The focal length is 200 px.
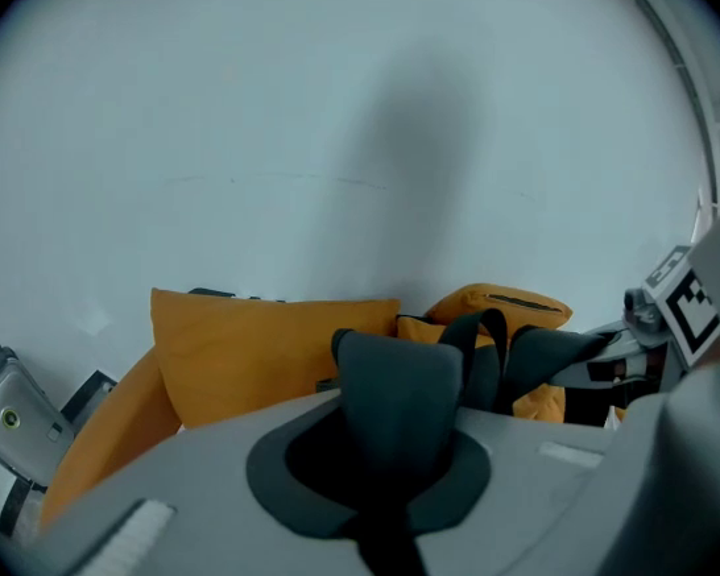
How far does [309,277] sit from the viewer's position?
477 mm

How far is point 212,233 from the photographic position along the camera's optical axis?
42.0cm

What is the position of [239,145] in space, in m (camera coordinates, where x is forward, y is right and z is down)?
(0.341, -0.260, -0.307)

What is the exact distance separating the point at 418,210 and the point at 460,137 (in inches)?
7.43

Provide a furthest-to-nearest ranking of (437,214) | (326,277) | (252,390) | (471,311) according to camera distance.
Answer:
(326,277) → (437,214) → (471,311) → (252,390)

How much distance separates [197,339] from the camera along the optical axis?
1.042 ft

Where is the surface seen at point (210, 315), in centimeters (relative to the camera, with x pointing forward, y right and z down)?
(34.2, -29.7, 5.3)

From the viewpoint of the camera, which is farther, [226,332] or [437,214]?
[437,214]

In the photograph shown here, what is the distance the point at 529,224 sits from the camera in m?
0.414

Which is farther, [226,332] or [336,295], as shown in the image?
[336,295]

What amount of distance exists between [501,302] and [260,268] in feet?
1.799

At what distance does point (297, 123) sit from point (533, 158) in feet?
1.807

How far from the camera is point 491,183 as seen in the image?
1.245 ft

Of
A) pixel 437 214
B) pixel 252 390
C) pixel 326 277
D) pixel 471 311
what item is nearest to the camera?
pixel 252 390

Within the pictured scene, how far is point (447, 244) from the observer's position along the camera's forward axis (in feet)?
1.456

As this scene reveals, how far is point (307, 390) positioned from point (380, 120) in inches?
20.85

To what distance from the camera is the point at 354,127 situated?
33.9 centimetres

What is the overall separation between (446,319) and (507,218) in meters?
0.298

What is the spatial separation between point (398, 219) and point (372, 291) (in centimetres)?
18.5

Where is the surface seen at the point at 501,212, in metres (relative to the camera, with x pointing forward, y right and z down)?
(0.407, 0.343, -0.187)

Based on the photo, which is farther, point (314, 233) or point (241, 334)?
point (314, 233)

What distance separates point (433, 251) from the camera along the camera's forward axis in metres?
0.451

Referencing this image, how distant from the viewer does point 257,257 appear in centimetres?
45.2
